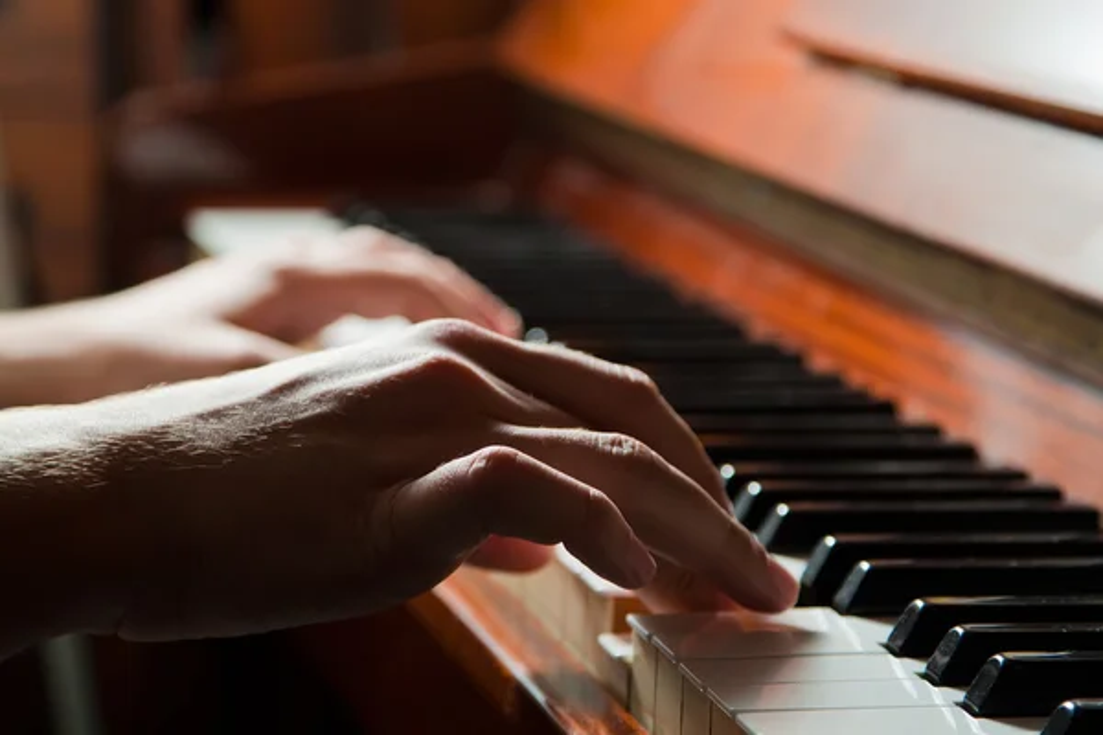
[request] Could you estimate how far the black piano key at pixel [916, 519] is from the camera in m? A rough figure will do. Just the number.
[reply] 0.61
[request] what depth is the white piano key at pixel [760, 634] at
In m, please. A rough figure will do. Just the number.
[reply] 0.54
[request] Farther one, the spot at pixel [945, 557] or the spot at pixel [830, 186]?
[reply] spot at pixel [830, 186]
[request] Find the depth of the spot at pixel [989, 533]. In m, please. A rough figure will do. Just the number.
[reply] 0.60
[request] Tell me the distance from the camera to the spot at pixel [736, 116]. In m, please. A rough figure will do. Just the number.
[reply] 0.89
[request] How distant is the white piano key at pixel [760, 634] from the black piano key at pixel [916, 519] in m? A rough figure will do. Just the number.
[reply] 0.08
